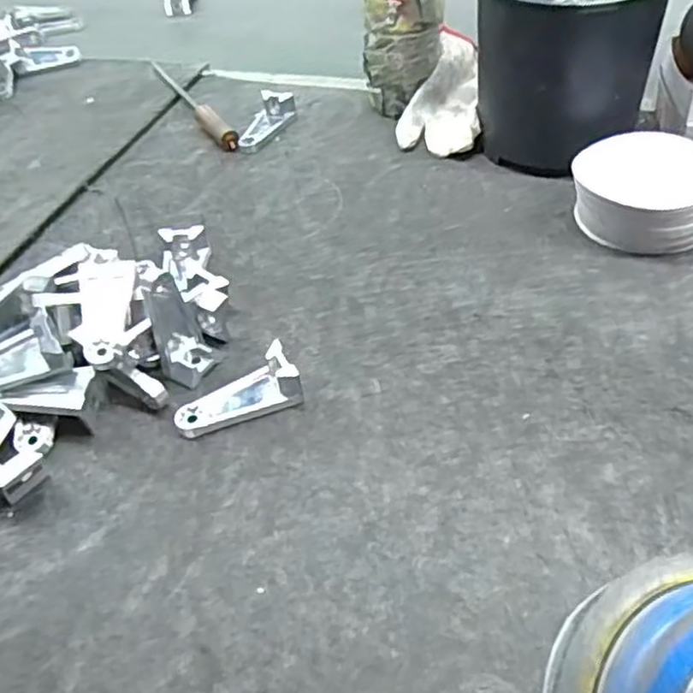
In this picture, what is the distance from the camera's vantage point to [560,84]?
2.102 ft

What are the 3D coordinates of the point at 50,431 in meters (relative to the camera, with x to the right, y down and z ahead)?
(-0.226, 0.065, 0.525)

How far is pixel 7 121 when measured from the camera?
938 mm

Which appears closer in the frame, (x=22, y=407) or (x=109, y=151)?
(x=22, y=407)

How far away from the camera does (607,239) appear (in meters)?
0.623

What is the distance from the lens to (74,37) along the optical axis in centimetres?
119.8

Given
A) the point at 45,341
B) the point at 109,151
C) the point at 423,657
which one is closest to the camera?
the point at 423,657

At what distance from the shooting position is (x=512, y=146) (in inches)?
27.96

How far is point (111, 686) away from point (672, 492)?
0.363m

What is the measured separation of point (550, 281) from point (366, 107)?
1.290 ft

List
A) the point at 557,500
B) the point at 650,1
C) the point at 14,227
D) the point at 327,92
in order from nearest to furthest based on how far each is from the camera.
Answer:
1. the point at 557,500
2. the point at 650,1
3. the point at 14,227
4. the point at 327,92

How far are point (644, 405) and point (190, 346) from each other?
354mm

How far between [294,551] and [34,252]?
45.2 cm

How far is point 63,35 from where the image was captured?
1205 mm

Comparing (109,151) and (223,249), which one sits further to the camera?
(109,151)

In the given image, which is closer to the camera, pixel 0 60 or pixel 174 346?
pixel 174 346

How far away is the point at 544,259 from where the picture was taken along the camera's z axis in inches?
24.35

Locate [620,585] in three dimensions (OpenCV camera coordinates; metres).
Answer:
(0.096, 0.084, 0.241)

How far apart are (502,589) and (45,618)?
279 mm

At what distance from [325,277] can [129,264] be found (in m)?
0.172

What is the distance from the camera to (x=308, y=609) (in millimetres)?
412

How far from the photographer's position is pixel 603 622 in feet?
0.766

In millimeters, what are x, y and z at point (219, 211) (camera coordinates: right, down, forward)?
(-134, -142, 723)
